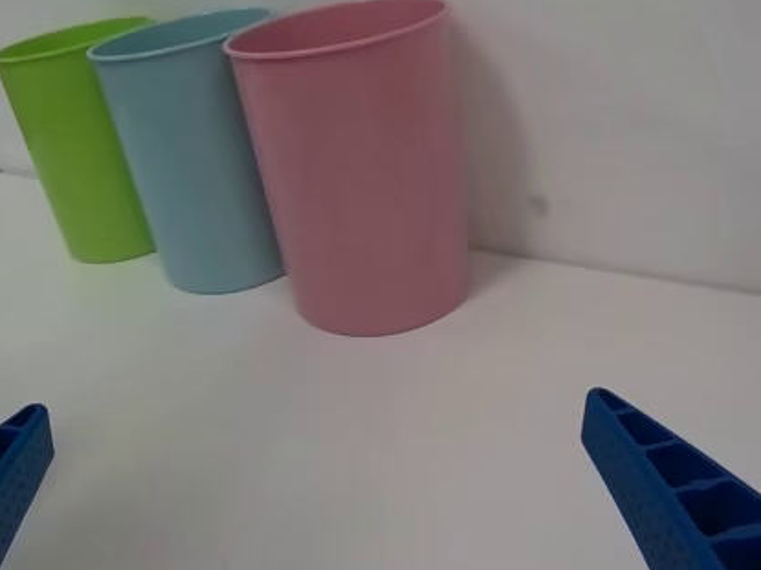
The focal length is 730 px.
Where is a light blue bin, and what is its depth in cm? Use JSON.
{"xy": [178, 118], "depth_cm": 56.9}
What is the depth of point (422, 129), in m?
0.488
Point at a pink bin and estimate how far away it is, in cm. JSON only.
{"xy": [356, 138], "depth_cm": 47.6}
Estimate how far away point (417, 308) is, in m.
0.542
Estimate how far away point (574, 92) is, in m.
0.529
